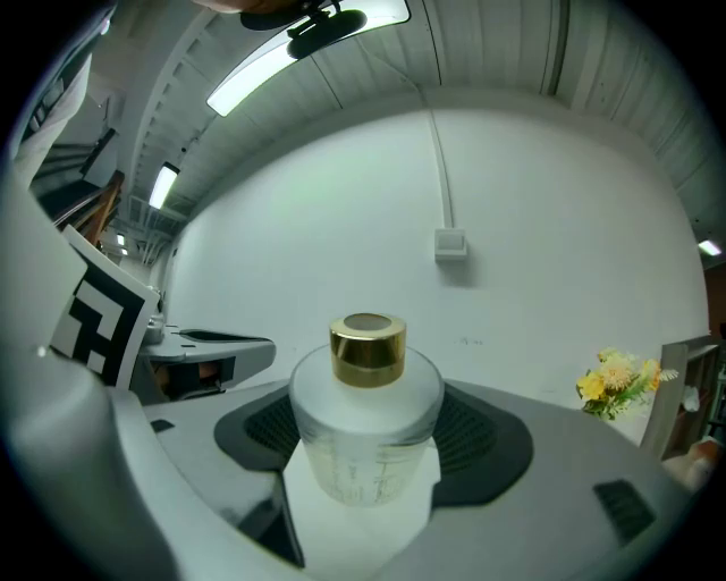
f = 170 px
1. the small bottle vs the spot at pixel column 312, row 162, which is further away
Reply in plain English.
Of the small bottle and the spot at pixel column 312, row 162, the one sitting further away is the spot at pixel column 312, row 162.
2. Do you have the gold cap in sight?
Yes
